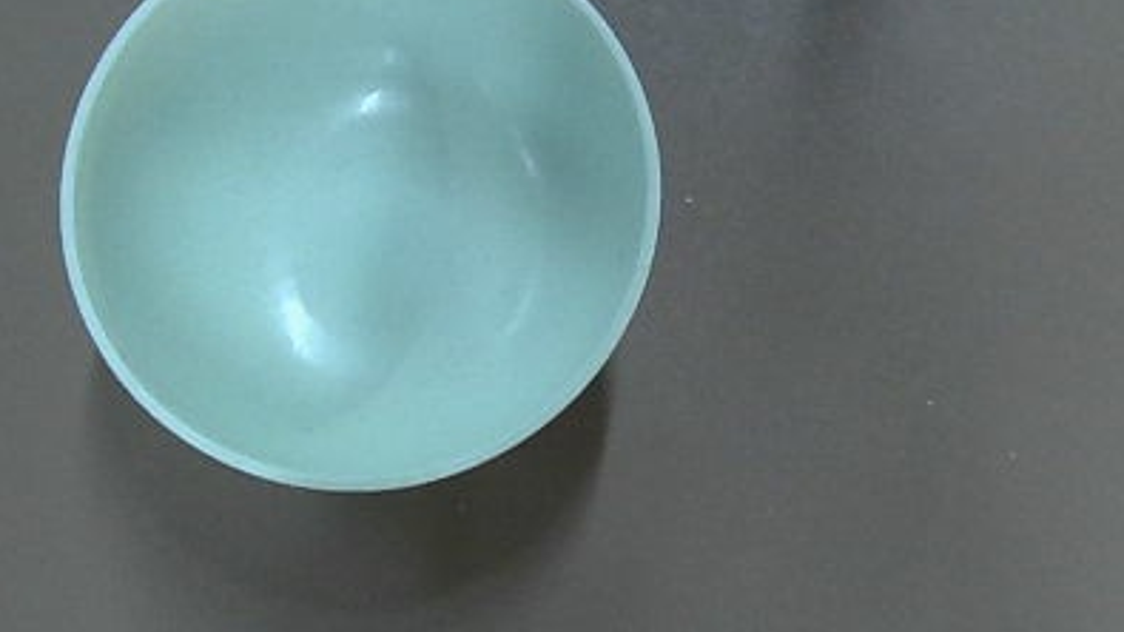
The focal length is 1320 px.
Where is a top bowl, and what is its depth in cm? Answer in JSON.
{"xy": [359, 177], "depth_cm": 35.1}
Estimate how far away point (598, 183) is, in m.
0.316
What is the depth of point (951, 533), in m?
0.338
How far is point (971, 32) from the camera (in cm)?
35.3
